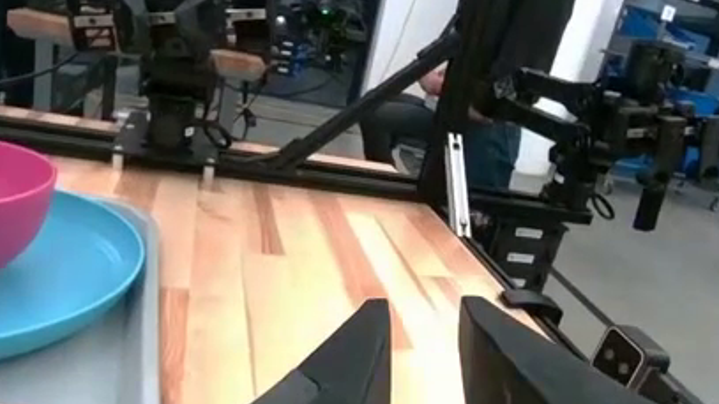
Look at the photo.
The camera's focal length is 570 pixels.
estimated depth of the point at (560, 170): 91 cm
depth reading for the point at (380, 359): 8 cm
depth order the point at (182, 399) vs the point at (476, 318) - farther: The point at (182, 399)
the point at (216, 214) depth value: 62 cm
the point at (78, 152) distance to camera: 70 cm
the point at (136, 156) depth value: 70 cm
